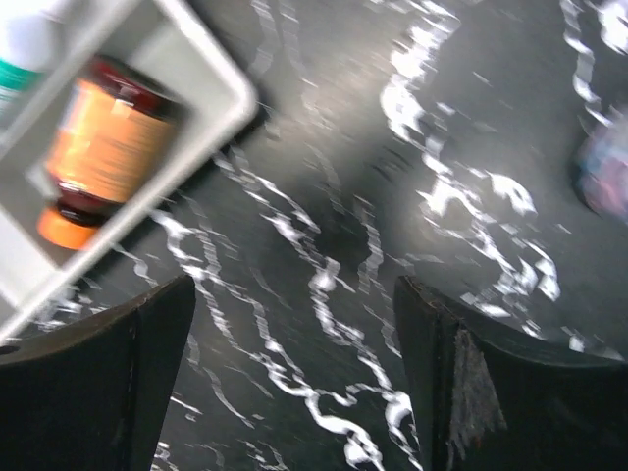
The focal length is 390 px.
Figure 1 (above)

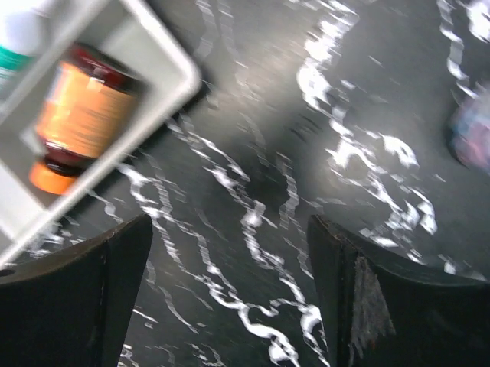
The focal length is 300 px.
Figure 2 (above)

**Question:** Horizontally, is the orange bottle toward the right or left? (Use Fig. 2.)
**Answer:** left

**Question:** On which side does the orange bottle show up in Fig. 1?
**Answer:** left

